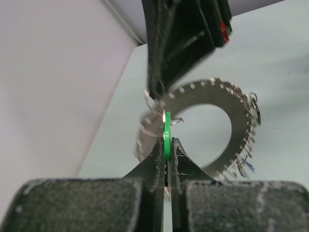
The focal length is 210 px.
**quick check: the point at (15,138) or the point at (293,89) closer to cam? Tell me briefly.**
Should be the point at (293,89).

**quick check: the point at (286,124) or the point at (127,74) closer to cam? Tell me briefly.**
Should be the point at (286,124).

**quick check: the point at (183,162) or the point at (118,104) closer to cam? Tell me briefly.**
Should be the point at (183,162).

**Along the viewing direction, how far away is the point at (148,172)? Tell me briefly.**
That's 8.6 cm.

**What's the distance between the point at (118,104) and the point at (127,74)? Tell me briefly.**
Somewhere around 14.8 cm.

